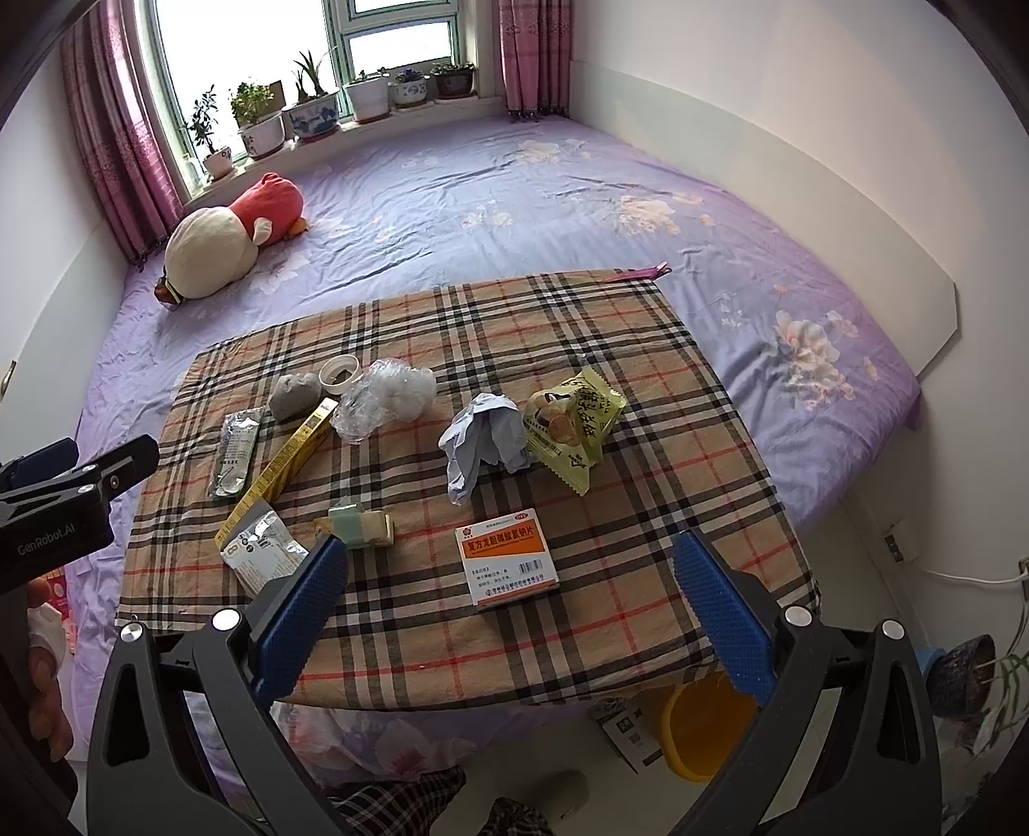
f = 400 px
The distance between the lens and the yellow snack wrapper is 9 in.
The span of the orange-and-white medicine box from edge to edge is 2 in.
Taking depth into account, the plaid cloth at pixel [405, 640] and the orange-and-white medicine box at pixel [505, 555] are 3 in apart.
